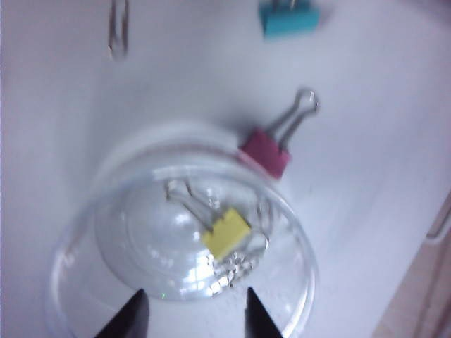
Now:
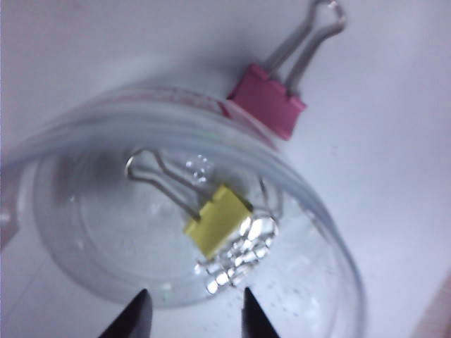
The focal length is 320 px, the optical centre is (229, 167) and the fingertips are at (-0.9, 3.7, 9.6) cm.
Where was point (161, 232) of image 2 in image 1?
[184, 240]
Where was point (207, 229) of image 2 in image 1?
[217, 239]
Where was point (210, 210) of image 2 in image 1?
[220, 225]
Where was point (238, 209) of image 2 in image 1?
[241, 226]
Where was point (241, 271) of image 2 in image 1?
[239, 276]
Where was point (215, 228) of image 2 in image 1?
[223, 239]
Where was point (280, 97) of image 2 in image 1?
[275, 150]
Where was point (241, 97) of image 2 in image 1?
[248, 149]
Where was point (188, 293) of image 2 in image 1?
[197, 290]
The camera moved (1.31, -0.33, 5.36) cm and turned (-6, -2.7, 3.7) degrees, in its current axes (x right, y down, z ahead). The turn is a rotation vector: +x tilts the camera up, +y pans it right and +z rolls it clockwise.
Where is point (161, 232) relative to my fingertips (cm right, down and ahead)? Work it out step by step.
Same point in image 1: (184, 240)
Lens distortion: small
With the camera's turn undone = (184, 240) rotated by (6, 2.7, -3.7) degrees = (204, 207)
Parallax in x = 204 - 161 = 43 px
Pixels from centre = 204 - 229 = -25 px
Depth = (focal length · move right - pixels from centre · move ahead) / parallax = (320 · 1.31 - (-25) · 5.36) / 43 = (419.2 - (-134)) / 43 = 553.2 / 43 = 12.9 cm
Right of the camera = (x - centre x) · depth / focal length = (161 - 229) · 12.9 / 320 = -2.7 cm
Down from the camera = (y - centre y) · depth / focal length = (232 - 167) · 12.9 / 320 = 2.6 cm
From the fingertips = (right, down, depth) - fingertips = (-2.7, 2.6, 12.9) - (-0.9, 3.7, 9.6) = (-1.8, -1.1, 3.3) cm
Between the fingers? no
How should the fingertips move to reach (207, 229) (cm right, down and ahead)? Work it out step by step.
Same point in image 1: (217, 239)
Lens distortion: small
With the camera's turn undone = (217, 239) rotated by (6, 2.7, -3.7) degrees = (236, 205)
Parallax in x = 236 - 207 = 29 px
Pixels from centre = 236 - 229 = 7 px
Depth = (focal length · move right - pixels from centre · move ahead) / parallax = (320 · 1.31 - 7 · 5.36) / 29 = (419.2 - 37.52) / 29 = 381.68 / 29 = 13.2 cm
Right of the camera = (x - centre x) · depth / focal length = (207 - 229) · 13.2 / 320 = -0.9 cm
Down from the camera = (y - centre y) · depth / focal length = (229 - 167) · 13.2 / 320 = 2.6 cm
From the fingertips = (right, down, depth) - fingertips = (-0.9, 2.6, 13.2) - (-0.9, 3.7, 9.6) = (0.0, -1.1, 3.6) cm
Between the fingers? no
